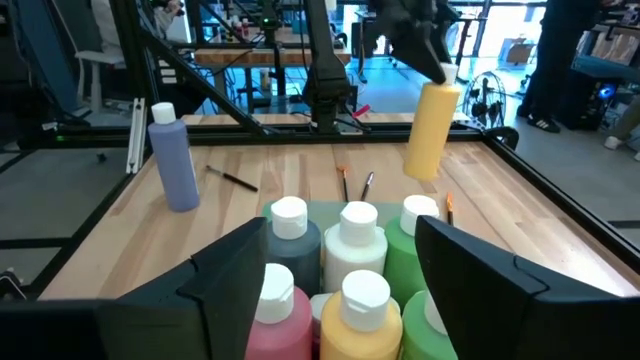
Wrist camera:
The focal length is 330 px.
### If grasping right here misses the lavender-blue bottle at (167,130), should the retry be further to the left or right in the camera view?
left

### In the camera's view, would moving the gripper a little to the left bring it sideways nearer to the yellow bottle at (438,96)?
no

### If this photo were printed on clear film and viewed from the back, would the yellow bottle at (438,96) be on the right or left of the lavender-blue bottle at (167,130)?
left

